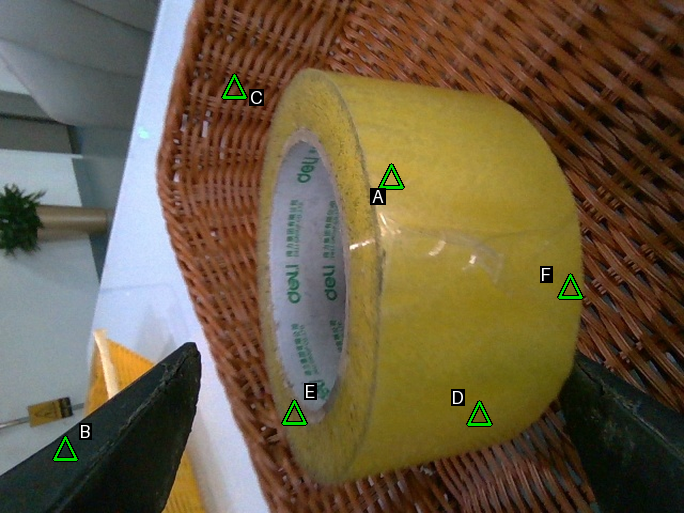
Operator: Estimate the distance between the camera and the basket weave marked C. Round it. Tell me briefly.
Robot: Looks like 22 cm.
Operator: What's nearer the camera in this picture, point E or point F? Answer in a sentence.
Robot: Point F is nearer.
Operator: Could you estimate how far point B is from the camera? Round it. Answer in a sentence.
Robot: Point B sits about 7 cm away.
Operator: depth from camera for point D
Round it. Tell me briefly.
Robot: Close to 8 cm.
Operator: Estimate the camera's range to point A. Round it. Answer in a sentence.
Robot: I'd say 8 cm.
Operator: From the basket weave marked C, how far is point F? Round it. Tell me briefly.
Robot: About 19 cm.
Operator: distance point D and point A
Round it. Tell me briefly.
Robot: Best guess: 5 cm.
